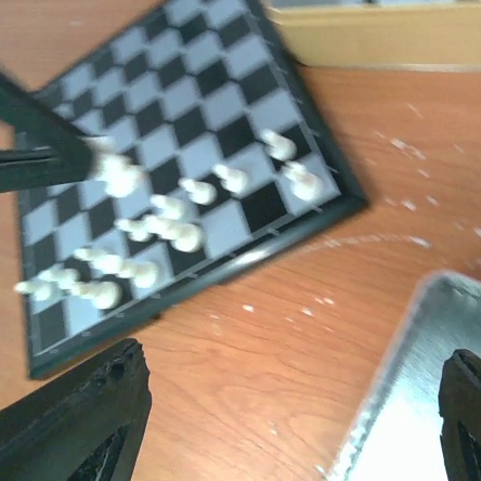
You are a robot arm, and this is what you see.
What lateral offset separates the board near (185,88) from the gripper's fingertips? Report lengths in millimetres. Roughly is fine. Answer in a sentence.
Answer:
The lateral offset of the board near (185,88) from the gripper fingertips is 92 mm left.
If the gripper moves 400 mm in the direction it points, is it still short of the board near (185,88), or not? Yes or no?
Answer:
No.
